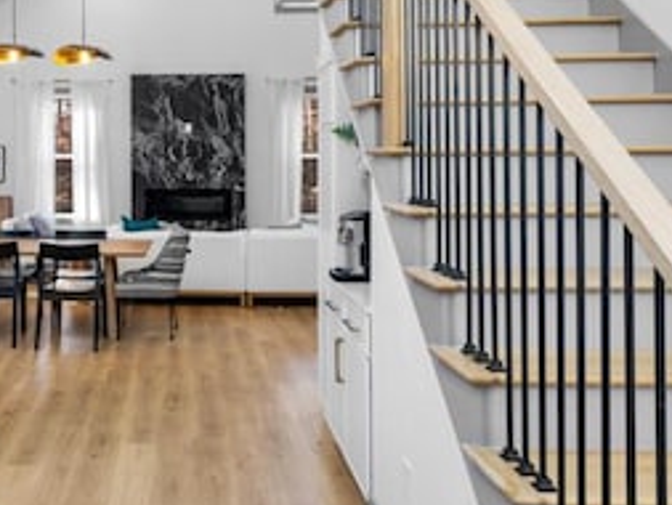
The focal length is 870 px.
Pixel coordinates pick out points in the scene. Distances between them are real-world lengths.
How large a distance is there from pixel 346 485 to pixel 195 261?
15.6ft

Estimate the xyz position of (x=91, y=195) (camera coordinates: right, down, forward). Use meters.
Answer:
(-2.83, -0.65, 9.82)

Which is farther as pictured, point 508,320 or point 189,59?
point 189,59

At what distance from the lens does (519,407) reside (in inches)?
86.3

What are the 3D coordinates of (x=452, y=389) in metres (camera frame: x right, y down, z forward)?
(0.26, 0.32, 2.25)

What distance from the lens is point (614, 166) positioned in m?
1.40

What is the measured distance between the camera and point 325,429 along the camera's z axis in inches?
188

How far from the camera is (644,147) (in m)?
3.05

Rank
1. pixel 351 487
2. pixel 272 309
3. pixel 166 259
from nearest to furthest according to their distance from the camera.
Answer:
pixel 351 487, pixel 166 259, pixel 272 309

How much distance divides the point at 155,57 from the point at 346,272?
6781 millimetres

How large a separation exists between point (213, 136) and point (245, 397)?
517 centimetres

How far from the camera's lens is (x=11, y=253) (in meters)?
6.27

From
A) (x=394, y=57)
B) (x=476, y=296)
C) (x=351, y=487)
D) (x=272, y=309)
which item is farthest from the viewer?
(x=272, y=309)

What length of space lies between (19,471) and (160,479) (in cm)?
64

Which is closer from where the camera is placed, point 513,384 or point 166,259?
point 513,384

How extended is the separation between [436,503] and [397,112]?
45.2 inches

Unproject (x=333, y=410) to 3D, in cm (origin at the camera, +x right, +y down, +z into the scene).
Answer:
(-4, 74, 431)

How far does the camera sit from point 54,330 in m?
6.78

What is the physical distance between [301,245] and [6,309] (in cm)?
286

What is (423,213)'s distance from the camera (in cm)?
253

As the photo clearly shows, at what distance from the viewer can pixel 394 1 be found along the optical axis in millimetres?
2780

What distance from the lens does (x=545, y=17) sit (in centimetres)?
381

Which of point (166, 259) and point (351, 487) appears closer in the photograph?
point (351, 487)
